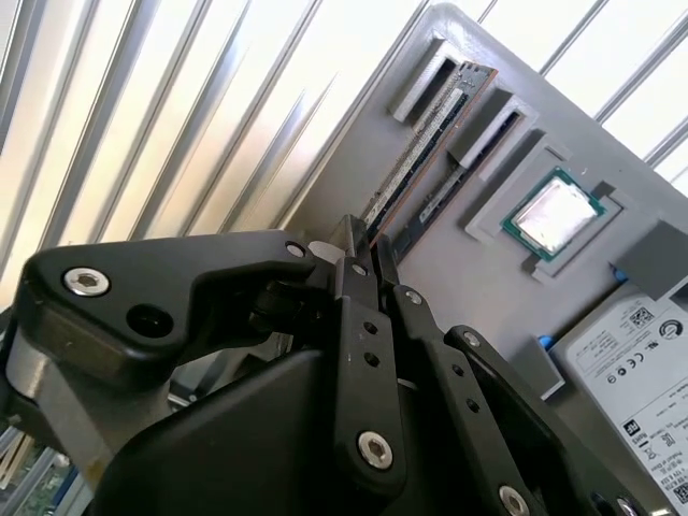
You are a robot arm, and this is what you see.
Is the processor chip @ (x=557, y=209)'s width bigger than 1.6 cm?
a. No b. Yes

b. Yes

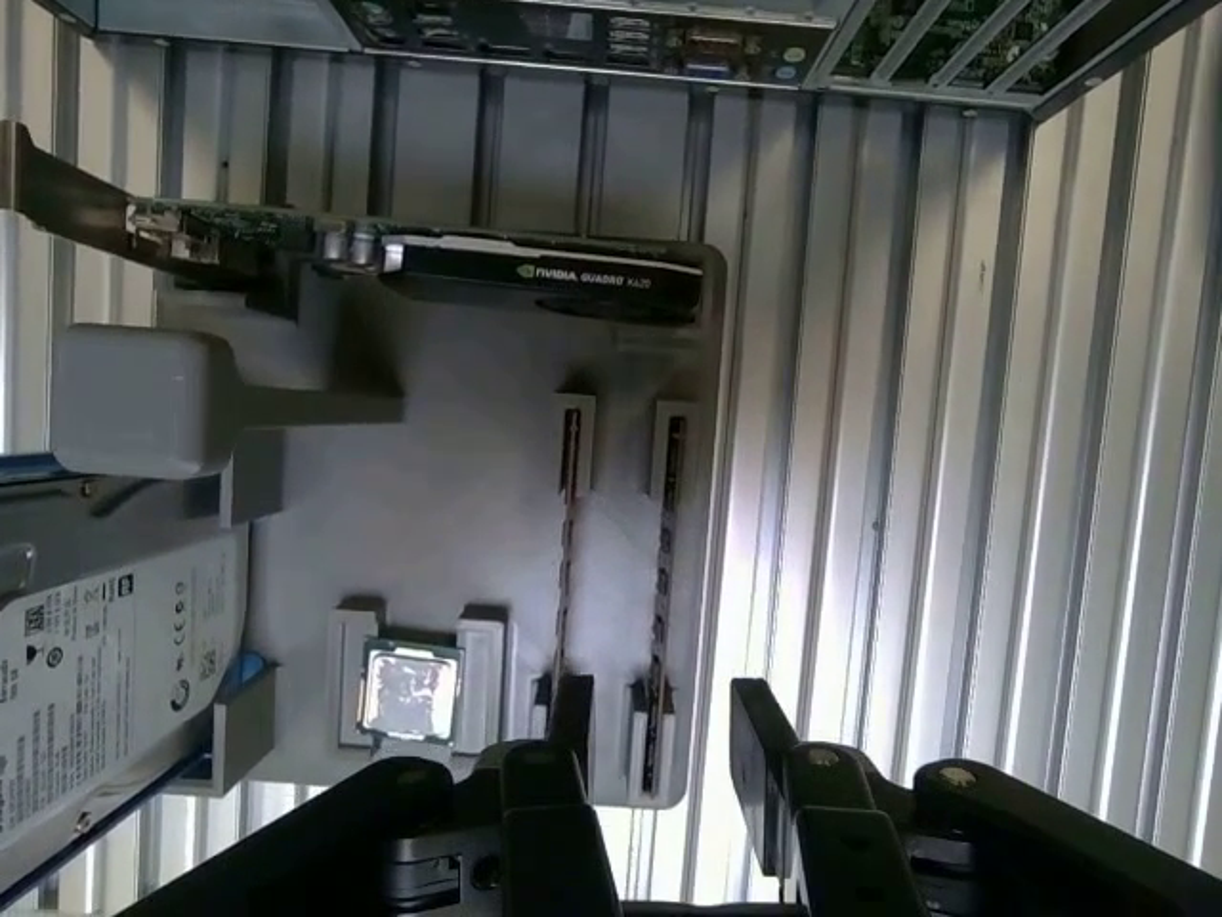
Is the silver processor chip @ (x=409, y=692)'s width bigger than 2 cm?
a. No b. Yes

b. Yes

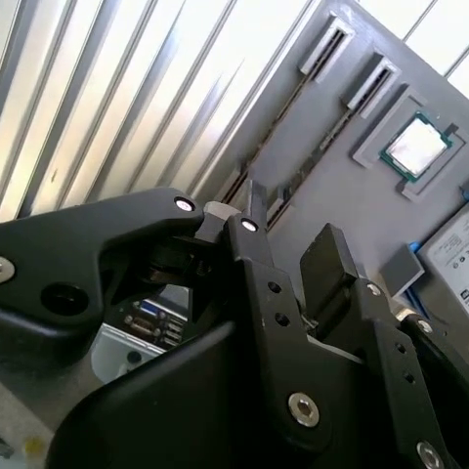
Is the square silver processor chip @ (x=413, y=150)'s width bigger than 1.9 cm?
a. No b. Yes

b. Yes

